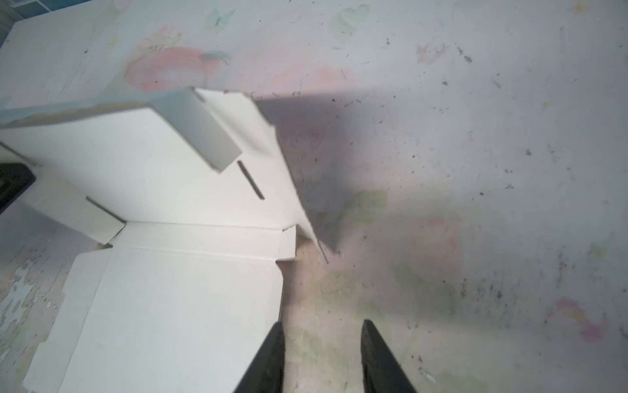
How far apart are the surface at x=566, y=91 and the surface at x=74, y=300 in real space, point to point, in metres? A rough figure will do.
roughly 0.51 m
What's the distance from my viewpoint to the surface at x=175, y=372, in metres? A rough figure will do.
roughly 0.19 m
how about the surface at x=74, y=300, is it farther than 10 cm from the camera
yes
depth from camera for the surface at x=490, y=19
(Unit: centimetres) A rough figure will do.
roughly 22 cm
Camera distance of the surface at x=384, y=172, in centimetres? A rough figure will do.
roughly 20 cm
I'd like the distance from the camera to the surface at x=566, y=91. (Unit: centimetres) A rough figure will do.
roughly 19 cm
